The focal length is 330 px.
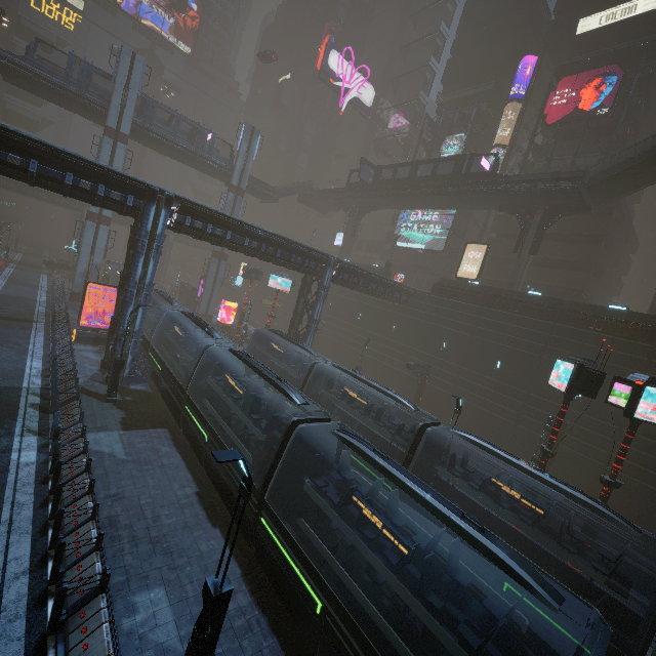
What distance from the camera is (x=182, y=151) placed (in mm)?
40375

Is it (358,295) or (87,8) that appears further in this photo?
(87,8)

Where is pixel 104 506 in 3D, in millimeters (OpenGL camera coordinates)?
(-7698, -6148, -11273)

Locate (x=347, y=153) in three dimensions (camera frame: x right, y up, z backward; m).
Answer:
(4.41, 38.60, -72.44)

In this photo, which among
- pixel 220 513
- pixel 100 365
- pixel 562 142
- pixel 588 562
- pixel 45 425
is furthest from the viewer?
pixel 562 142

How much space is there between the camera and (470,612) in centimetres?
739

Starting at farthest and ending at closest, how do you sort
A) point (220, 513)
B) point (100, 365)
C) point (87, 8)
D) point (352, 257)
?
point (87, 8), point (352, 257), point (100, 365), point (220, 513)

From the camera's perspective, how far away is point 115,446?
14.6 m

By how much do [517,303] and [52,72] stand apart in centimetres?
4915

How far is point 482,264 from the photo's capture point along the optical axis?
32.9 m

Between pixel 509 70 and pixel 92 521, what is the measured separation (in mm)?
63899

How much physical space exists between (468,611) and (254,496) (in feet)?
22.6

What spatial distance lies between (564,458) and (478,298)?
14824 mm

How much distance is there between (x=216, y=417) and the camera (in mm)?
14547

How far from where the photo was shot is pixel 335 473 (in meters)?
11.3

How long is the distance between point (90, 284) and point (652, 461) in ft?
171

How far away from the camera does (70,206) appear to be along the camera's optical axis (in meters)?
54.6

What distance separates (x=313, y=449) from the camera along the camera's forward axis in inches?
447

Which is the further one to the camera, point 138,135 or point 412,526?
point 138,135

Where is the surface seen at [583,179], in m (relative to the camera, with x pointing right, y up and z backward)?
(20.67, 11.97, -26.52)

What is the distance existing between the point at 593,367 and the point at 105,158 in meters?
45.5

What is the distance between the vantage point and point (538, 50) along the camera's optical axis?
44.5 meters

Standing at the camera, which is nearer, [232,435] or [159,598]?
[159,598]
